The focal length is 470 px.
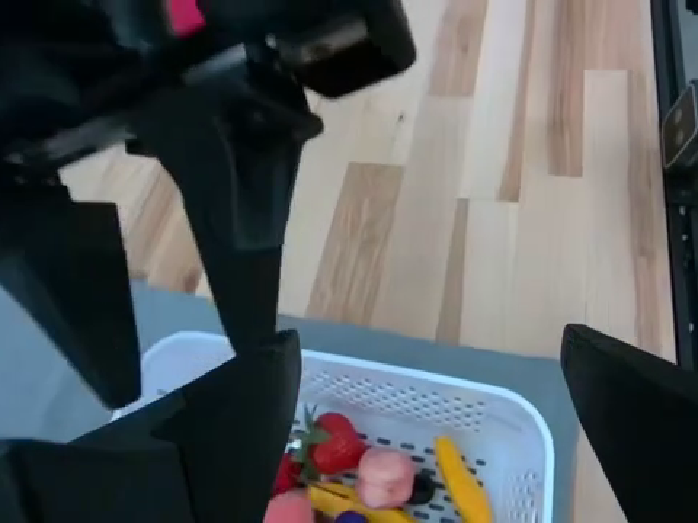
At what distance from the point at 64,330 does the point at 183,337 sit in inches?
3.70

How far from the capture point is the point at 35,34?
0.122 meters

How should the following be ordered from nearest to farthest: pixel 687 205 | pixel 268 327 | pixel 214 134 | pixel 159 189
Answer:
pixel 214 134
pixel 268 327
pixel 687 205
pixel 159 189

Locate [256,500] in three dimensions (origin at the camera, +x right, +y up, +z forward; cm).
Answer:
(-1.6, -4.2, 8.3)

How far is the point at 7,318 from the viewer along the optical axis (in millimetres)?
376

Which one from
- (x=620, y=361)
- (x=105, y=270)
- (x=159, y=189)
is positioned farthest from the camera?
(x=159, y=189)

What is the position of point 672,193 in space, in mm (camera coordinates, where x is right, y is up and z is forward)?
(225, 47, 309)

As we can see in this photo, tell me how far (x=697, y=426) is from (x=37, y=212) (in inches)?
6.83

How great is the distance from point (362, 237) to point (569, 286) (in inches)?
5.79

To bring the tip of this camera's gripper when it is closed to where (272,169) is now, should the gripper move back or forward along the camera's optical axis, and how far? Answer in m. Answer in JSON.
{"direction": "forward", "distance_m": 0.027}

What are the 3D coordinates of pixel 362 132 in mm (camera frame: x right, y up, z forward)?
(12, 107, 394)

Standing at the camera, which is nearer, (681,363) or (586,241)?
(681,363)

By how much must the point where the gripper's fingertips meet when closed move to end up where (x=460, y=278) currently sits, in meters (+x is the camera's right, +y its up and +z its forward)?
(0.058, 0.009, 0.209)

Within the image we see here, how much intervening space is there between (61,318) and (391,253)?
22.6 cm

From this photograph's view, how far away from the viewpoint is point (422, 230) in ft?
1.118

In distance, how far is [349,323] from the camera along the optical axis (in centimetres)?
32.0

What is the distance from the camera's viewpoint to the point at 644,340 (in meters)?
0.274

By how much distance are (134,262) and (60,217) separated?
0.235m

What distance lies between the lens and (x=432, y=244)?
13.13 inches

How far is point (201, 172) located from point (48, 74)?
4.6 centimetres

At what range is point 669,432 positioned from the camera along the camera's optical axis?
0.221 ft

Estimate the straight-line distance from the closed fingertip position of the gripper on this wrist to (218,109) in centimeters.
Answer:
7.5

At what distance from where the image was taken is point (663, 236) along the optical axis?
0.301 metres

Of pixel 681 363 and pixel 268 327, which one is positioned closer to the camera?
pixel 268 327

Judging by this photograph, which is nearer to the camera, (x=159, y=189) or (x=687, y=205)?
(x=687, y=205)

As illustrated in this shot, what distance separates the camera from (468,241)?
329mm

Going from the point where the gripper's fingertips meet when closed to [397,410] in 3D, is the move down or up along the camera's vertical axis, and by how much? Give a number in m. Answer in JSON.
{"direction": "down", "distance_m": 0.064}
